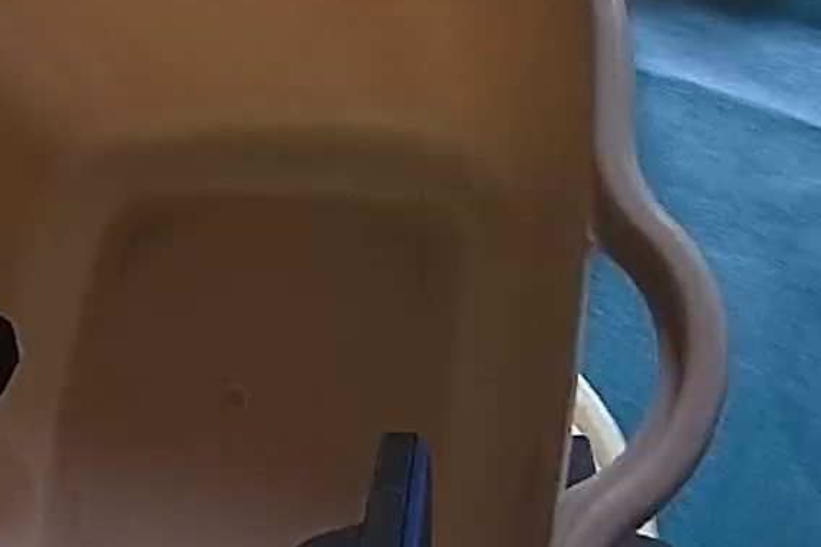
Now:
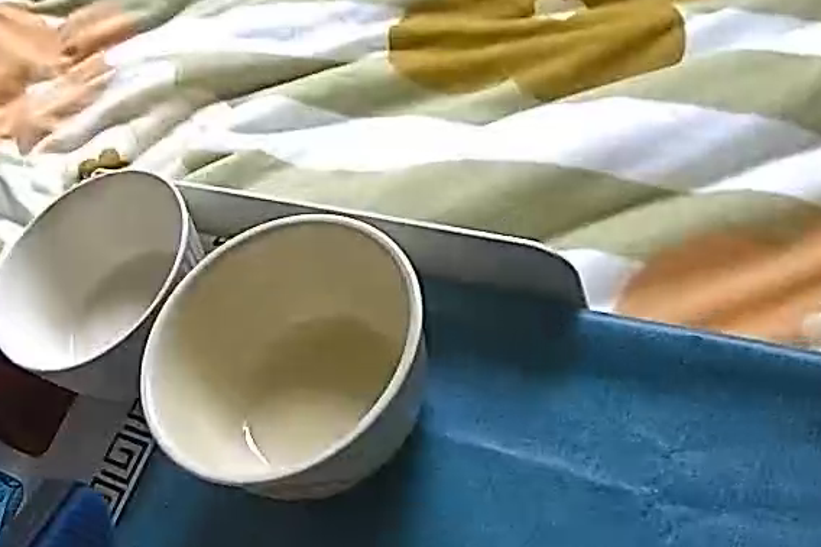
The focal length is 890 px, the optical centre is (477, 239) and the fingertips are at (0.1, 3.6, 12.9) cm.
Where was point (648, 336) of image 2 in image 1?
out of view
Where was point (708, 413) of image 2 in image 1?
out of view
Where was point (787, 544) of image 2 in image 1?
out of view
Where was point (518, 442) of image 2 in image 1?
[723, 77]
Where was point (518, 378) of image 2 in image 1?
[723, 20]
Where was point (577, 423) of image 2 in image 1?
[785, 65]
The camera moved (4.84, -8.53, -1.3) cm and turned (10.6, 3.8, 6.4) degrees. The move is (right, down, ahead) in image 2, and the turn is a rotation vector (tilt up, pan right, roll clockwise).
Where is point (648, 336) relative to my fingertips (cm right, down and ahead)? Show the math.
In image 1: out of view, so can't triangulate
Depth by eye: about 34.0 cm
Right of the camera = (x - centre x) * depth / focal length = (648 - 477) * 34.0 / 890 = 6.5 cm
Down from the camera = (y - centre y) * depth / focal length = (336 - 239) * 34.0 / 890 = 3.7 cm
Offset = (right, down, depth) - fingertips = (6.5, 3.7, 34.0) - (0.1, 3.6, 12.9) = (6.4, 0.1, 21.1) cm
Between the fingers? no
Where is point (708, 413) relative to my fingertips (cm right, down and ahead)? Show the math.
In image 1: out of view, so can't triangulate
Depth by eye: about 31.8 cm
Right of the camera: about 8.6 cm
Down from the camera: about 6.4 cm
Offset = (right, down, depth) - fingertips = (8.6, 6.4, 31.8) - (0.1, 3.6, 12.9) = (8.5, 2.8, 18.9) cm
Between the fingers? no
